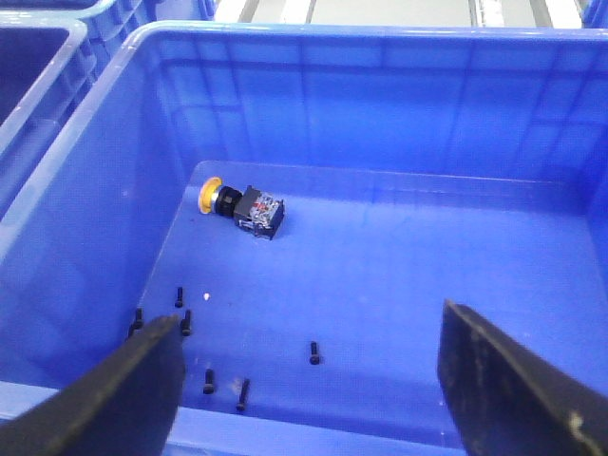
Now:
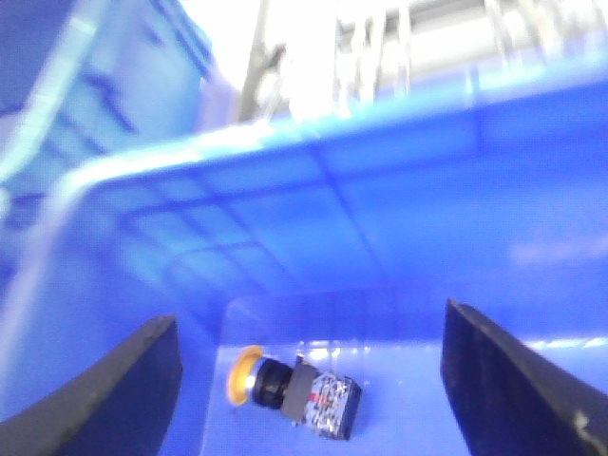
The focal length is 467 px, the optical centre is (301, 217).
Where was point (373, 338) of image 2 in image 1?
[295, 195]
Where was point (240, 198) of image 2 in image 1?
[245, 66]
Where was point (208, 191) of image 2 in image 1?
[228, 56]
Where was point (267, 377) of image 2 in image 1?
[225, 195]
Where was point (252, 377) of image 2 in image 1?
[215, 194]
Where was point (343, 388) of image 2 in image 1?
[275, 204]
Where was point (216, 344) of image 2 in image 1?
[186, 183]
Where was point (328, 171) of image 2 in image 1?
[303, 59]
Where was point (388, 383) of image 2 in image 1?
[300, 216]
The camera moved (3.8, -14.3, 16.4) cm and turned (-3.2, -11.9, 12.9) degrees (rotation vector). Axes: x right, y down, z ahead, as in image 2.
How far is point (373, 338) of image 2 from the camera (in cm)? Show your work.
Match in image 1: (295, 195)
Lens distortion: small
With the camera's turn undone = (295, 195) rotated by (3.2, 11.9, -12.9) degrees = (385, 159)
Parallax in y = 159 − 338 = -179 px
Pixels from centre = 159 − 217 = -58 px
Depth = (focal length × move down − pixels from centre × move ahead) / parallax = (467 × (-14.3) − (-58) × 16.4) / (-179) = (-6678.1 − (-951.2)) / (-179) = -5726.9 / (-179) = 32.0 cm
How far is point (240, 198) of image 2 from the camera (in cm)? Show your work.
Match in image 1: (245, 66)
Lens distortion: small
With the camera's turn undone = (245, 66) rotated by (3.2, 11.9, -12.9) degrees = (306, 44)
Parallax in y = 44 − 198 = -154 px
Pixels from centre = 44 − 217 = -173 px
Depth = (focal length × move down − pixels from centre × move ahead) / parallax = (467 × (-14.3) − (-173) × 16.4) / (-154) = (-6678.1 − (-2837.2)) / (-154) = -3840.9 / (-154) = 24.9 cm
